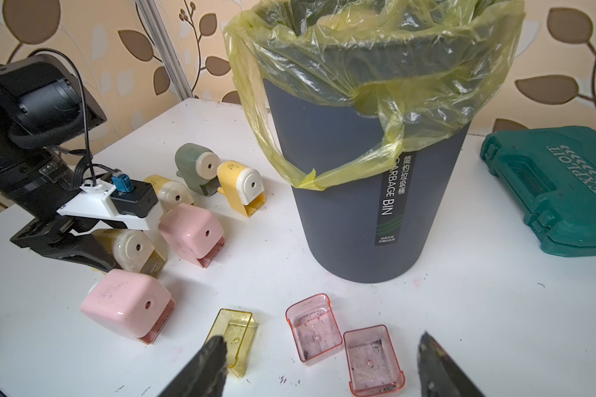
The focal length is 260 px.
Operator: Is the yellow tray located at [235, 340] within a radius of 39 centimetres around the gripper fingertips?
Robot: yes
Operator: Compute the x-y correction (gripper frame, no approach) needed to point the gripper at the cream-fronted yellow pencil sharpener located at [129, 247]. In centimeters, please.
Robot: left by 26.1 centimetres / down by 10.9 centimetres
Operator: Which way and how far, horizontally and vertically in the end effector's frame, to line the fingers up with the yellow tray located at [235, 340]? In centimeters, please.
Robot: left by 10.9 centimetres / down by 19.2 centimetres
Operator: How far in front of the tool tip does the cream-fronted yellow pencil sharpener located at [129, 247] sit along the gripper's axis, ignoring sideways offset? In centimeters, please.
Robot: approximately 21.8 centimetres
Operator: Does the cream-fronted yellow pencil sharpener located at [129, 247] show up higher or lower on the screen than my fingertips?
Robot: higher
